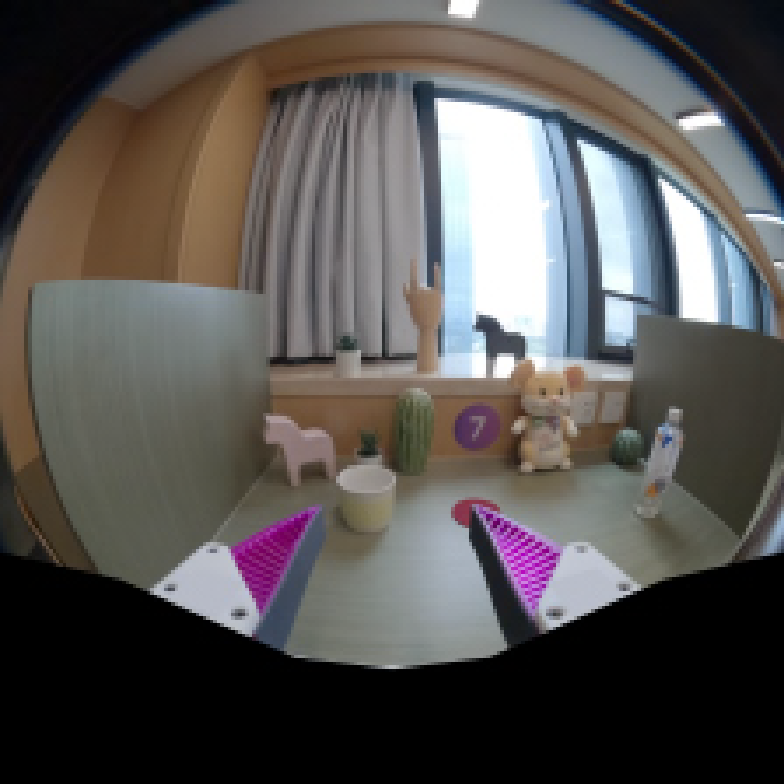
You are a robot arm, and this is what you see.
- Suppose a leash fixed at the camera lets a toy go as far as the purple ball at <477, 428> at most. Could the toy get to the white cup at <369, 498>? Return JSON.
- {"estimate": "yes"}
- In the camera image, is it false that the purple ball at <477, 428> isn't on the pink toy horse at <302, 446>'s right? Return JSON.
- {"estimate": "yes"}
- Someone behind the camera has a finger on the purple ball at <477, 428>. Should I tell them to slide it right or left to reach the pink toy horse at <302, 446>? Return JSON.
- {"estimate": "left"}
- If the plush bear at <551, 421> drifted to the left in the image, would it gain clearance from the green cactus at <411, 428>? Return JSON.
- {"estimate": "no"}
